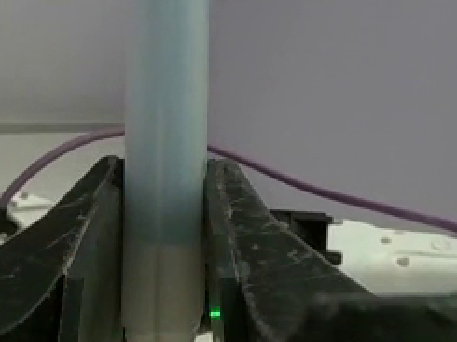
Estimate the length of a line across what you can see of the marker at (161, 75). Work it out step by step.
Actual size ≈ 1.4 cm
Edge pixels: (126, 75), (205, 76)
Size in the image = √((205 − 126)² + (76 − 75)²) = 79 px
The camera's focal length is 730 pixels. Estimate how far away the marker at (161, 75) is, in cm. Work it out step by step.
Distance = focal length × actual size / size in the image = 730 × 1.4 / 79 = 12.9 cm
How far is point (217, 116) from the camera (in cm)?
112.0
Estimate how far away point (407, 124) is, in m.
0.919
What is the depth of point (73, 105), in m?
1.081
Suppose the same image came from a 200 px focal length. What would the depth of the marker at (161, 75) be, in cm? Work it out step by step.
Distance = focal length × actual size / size in the image = 200 × 1.4 / 79 = 3.5 cm
